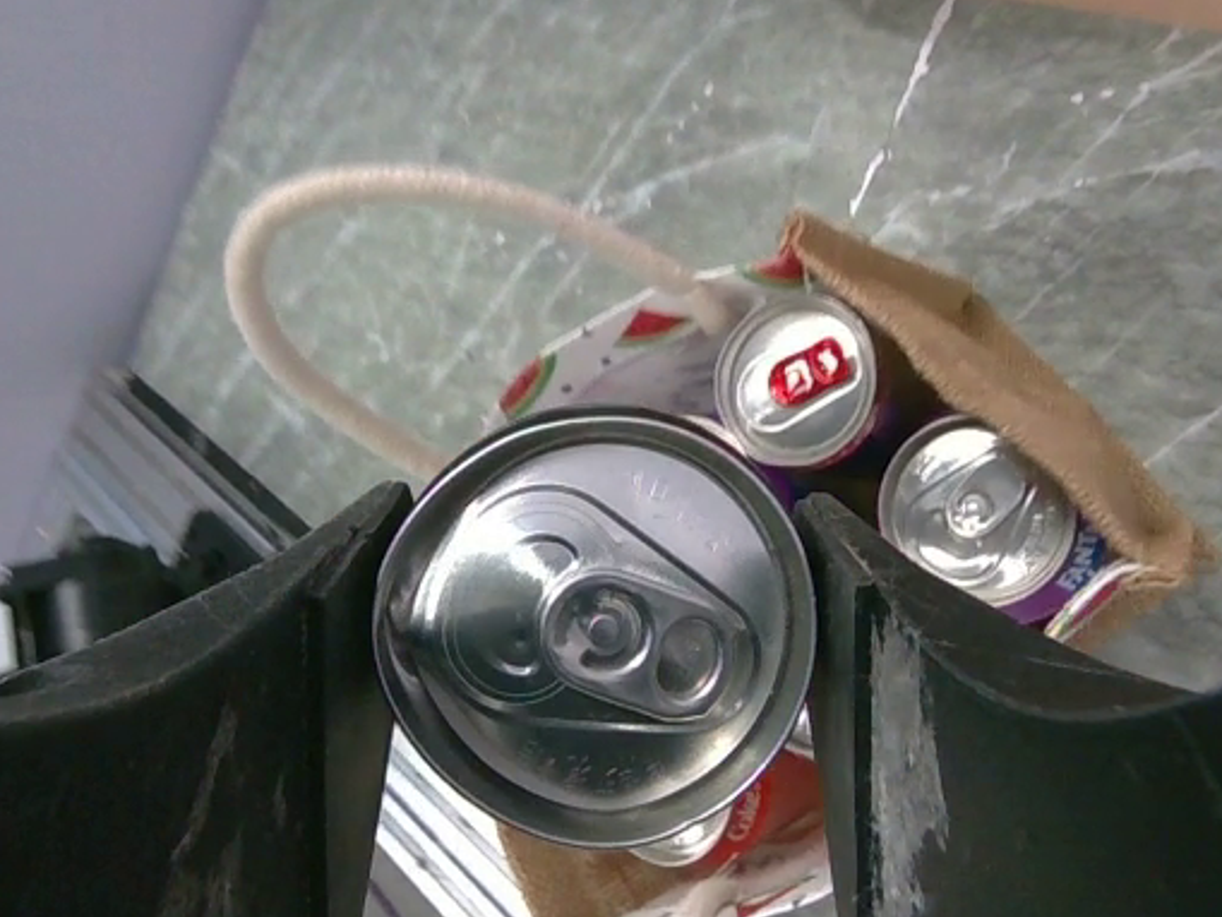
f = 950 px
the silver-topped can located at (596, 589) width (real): 55 mm
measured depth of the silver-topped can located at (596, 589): 117 mm
